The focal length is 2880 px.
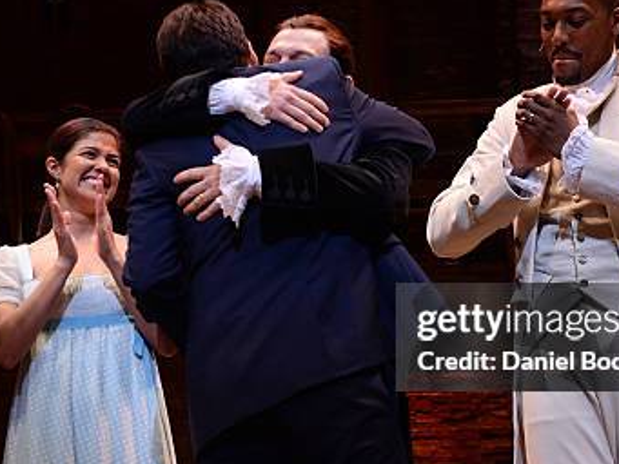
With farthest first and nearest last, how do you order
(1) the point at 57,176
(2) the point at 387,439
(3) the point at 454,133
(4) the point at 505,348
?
(3) the point at 454,133
(1) the point at 57,176
(4) the point at 505,348
(2) the point at 387,439

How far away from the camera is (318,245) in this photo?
6.40 metres

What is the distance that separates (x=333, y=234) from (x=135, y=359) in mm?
2061

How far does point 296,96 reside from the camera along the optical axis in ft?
20.9

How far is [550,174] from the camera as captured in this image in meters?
7.41

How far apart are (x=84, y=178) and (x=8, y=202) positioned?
644cm

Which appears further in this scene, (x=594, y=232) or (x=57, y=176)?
(x=57, y=176)

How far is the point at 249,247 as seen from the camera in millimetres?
6351

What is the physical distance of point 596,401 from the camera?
6940 millimetres

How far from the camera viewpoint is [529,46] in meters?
17.4

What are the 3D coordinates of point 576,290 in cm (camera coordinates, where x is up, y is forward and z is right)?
(-14, 705, 65)

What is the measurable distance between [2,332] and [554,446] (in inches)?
80.1

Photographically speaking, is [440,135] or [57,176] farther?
[440,135]

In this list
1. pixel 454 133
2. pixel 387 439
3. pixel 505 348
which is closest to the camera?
pixel 387 439

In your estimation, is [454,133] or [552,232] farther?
[454,133]

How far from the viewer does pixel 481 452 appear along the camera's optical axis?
54.2 feet

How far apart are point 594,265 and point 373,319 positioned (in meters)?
0.92

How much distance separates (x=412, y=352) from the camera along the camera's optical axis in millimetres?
6726

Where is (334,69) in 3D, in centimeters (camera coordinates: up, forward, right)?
(38, 666, 6)

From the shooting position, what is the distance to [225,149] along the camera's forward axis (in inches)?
251

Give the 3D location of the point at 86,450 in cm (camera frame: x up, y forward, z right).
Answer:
(-62, 813, -63)

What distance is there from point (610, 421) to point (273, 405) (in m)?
1.11

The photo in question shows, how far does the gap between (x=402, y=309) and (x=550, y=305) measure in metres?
0.64
